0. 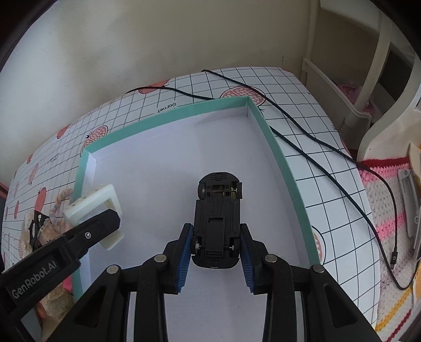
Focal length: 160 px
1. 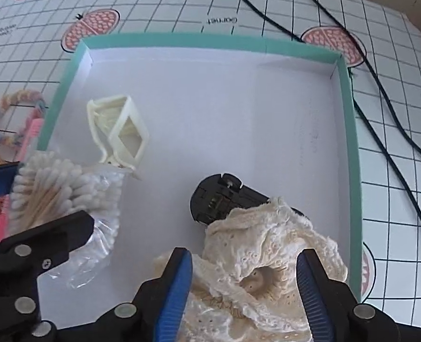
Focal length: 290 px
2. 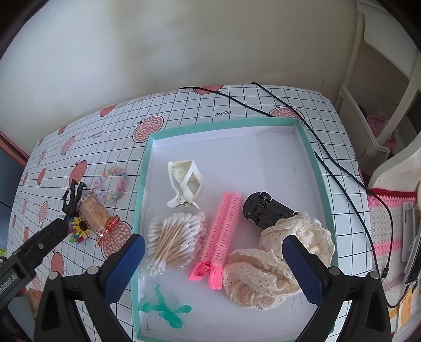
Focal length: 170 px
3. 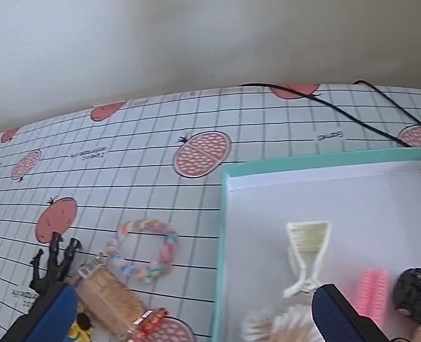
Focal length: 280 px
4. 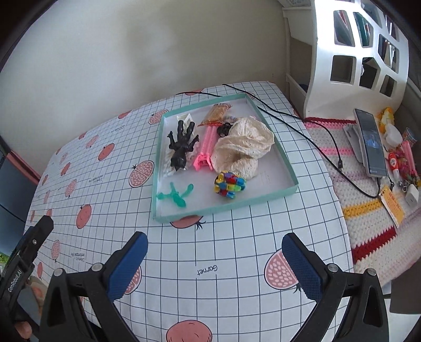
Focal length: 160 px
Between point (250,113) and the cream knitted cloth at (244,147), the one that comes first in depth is the cream knitted cloth at (244,147).
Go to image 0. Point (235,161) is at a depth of 16.2 centimetres.
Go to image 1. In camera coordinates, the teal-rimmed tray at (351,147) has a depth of 19.0 centimetres.
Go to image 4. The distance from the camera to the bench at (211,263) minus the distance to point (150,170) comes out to -11.9 centimetres.
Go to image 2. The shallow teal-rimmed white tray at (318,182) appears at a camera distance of 17.5 centimetres.
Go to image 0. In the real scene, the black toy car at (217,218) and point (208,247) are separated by 2.1 centimetres, point to point.
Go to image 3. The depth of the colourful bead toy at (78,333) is 19.0 centimetres.
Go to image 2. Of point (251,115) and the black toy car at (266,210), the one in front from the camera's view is the black toy car at (266,210).
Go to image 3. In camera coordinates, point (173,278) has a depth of 23.5 centimetres.
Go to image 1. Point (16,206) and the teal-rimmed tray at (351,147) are 21.9 centimetres apart.
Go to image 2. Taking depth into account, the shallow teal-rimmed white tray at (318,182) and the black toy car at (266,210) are 8.1 centimetres apart.
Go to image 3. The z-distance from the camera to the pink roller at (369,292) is 16.3 centimetres.
